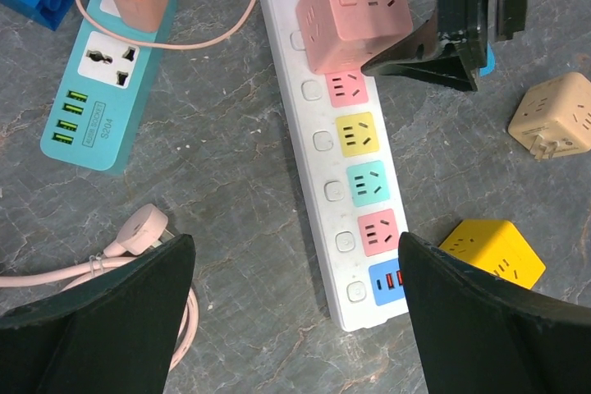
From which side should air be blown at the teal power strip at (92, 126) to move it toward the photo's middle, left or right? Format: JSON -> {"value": "left"}
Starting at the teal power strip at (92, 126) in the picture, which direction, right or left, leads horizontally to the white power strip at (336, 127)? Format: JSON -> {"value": "right"}
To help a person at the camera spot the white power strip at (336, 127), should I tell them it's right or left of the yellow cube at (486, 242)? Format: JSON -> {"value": "left"}
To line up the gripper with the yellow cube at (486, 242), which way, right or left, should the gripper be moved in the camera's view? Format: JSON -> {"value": "right"}
